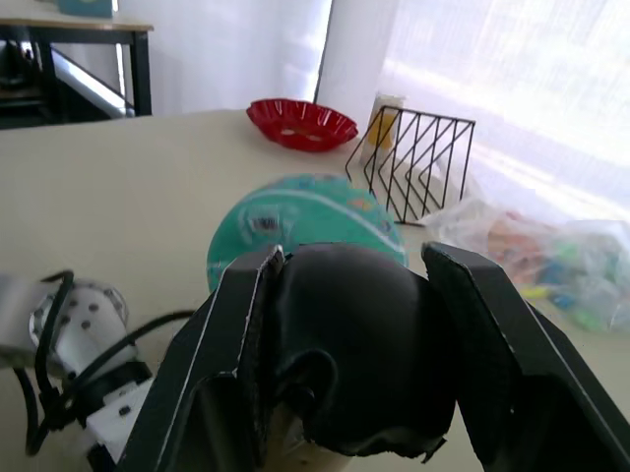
Depth to the black handle at (x=345, y=334), please. Use cm.
=> 6.6 centimetres
Find how much deeper the surface at (x=567, y=264) is than the surface at (x=303, y=383) in this image. Use cm.
=> 47.0 centimetres
From where this photo was taken, how far away is the surface at (x=463, y=48)? Use cm.
=> 79.1 centimetres
